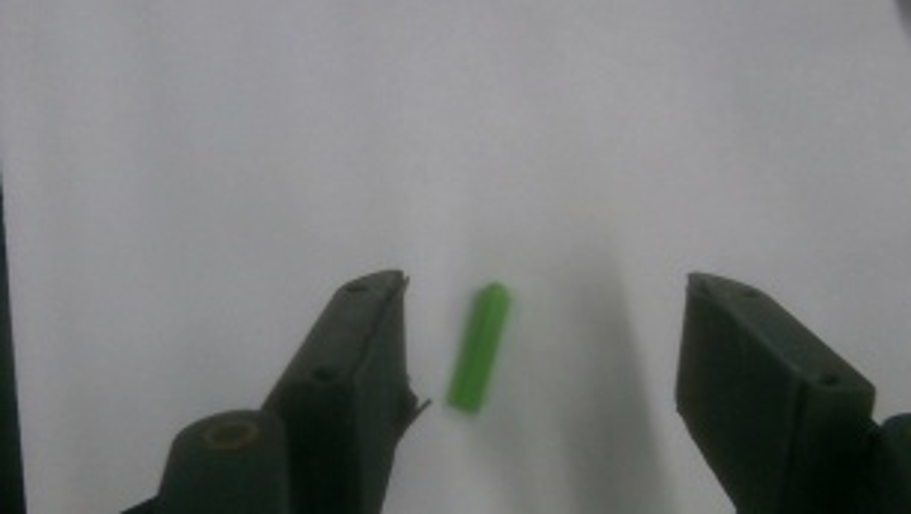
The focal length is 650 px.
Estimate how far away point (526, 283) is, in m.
0.131
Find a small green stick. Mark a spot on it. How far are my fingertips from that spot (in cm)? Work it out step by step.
Where the fingertips would meet: at (536, 314), depth ≈ 11.2 cm
Small green stick: at (479, 349), depth ≈ 12.6 cm
Forward = object depth − fingertip depth = 12.6 − 11.2 = 1.4 cm
Right of the fingertips ≈ -1.0 cm
Down from the fingertips ≈ 0.8 cm
Total distance = √(forward² + right² + down²) = √(1.4² + (-1.0)² + 0.8²) = 1.9 cm
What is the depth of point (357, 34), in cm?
13.8
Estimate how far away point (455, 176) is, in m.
0.134
